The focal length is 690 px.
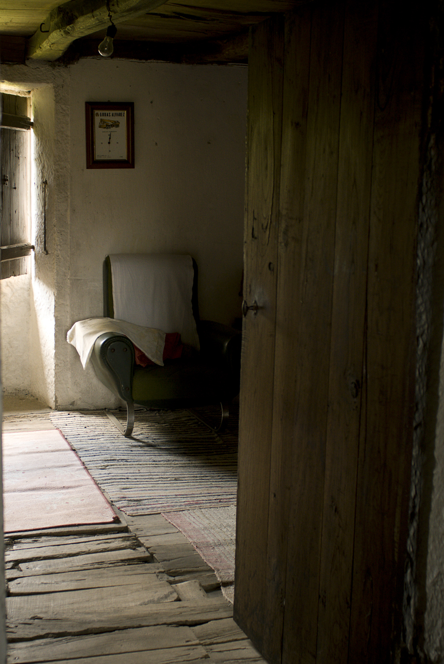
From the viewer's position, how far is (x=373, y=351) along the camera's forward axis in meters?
1.45

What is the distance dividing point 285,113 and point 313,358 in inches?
24.6

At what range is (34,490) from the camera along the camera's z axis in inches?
120

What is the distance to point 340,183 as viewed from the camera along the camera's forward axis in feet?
5.07

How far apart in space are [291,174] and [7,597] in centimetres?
157

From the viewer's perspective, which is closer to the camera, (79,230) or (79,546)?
(79,546)

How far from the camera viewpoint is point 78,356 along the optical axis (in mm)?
4607

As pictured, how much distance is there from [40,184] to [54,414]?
5.13ft

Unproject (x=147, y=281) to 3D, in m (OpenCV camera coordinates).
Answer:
(-0.49, -0.33, 4.53)

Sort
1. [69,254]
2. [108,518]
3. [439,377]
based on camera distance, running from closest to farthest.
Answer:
[439,377] → [108,518] → [69,254]

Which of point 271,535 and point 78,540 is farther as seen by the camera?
point 78,540

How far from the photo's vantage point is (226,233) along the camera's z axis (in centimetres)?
489

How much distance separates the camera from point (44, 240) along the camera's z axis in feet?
15.2

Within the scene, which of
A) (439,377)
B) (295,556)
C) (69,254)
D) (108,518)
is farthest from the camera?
(69,254)

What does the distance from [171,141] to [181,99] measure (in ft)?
0.94

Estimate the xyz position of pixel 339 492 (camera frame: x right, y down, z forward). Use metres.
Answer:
(0.27, 0.37, 1.57)

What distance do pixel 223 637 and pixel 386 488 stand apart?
92 centimetres

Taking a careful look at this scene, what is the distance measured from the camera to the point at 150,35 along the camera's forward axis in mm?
4286

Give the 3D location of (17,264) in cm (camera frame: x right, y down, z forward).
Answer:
(-144, -47, 481)

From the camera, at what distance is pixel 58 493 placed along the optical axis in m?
3.02

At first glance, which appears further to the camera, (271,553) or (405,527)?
(271,553)

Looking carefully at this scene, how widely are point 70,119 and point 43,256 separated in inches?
36.5

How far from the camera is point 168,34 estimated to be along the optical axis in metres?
4.25
